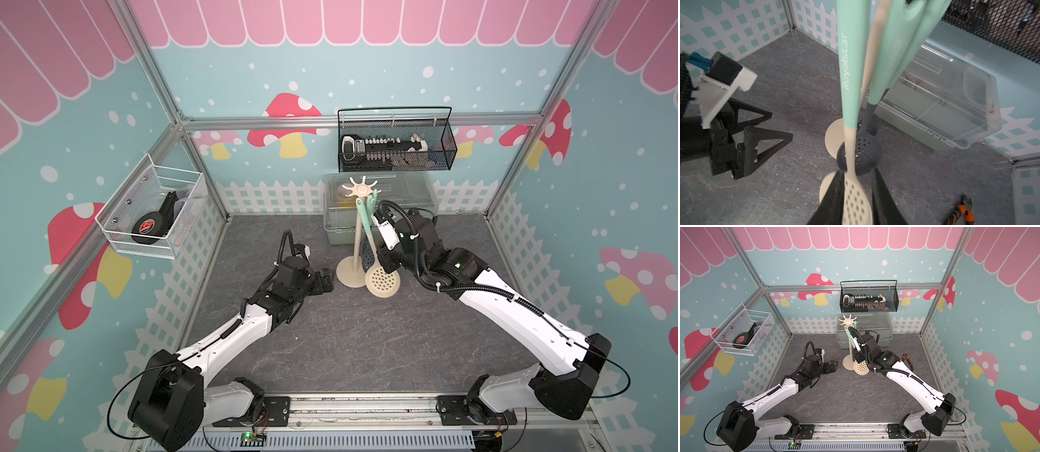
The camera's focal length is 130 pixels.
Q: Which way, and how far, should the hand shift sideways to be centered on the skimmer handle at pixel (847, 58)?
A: Left 0.007 m.
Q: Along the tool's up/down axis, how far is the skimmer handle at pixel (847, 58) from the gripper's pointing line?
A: Up 0.079 m.
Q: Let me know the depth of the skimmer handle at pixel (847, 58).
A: 0.082 m.
